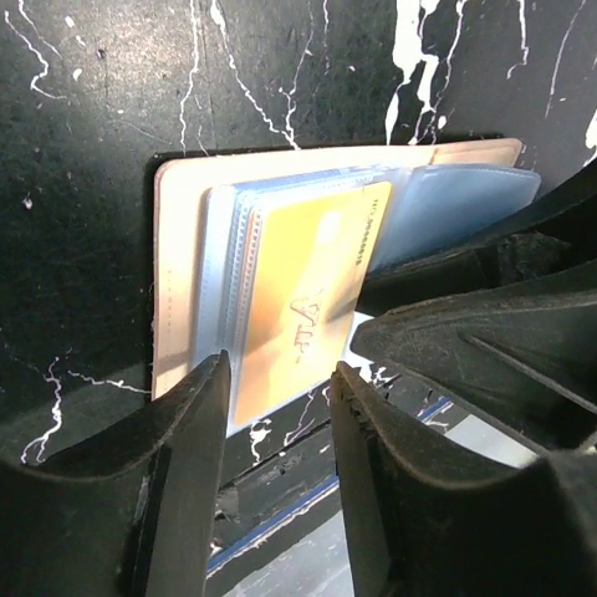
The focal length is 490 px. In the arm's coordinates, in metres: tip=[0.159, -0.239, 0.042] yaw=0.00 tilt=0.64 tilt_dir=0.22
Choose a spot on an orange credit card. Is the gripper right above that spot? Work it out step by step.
Orange credit card: at (319, 241)
Spot straight below the gripper: (255, 340)
Offset right in the image ≈ 0.025 m
Offset up in the image ≈ 0.027 m
Image right, in the arm's axes = (cos(yaw), sin(yaw)) = (cos(0.00), sin(0.00)) = (1.000, 0.000)
Image up, in the arm's axes = (-sin(yaw), cos(yaw)) = (0.000, 1.000)
Move = offset right × image right + offset up × image up = 0.025 × (1.000, 0.000) + 0.027 × (0.000, 1.000) = (0.025, 0.027) m
Goal = tip + move = (0.159, -0.239) + (0.025, 0.027) = (0.184, -0.212) m
Length of the move = √(0.025² + 0.027²) = 0.037 m
Lined up (within 0.02 m)? 0.037 ≥ 0.02, so no
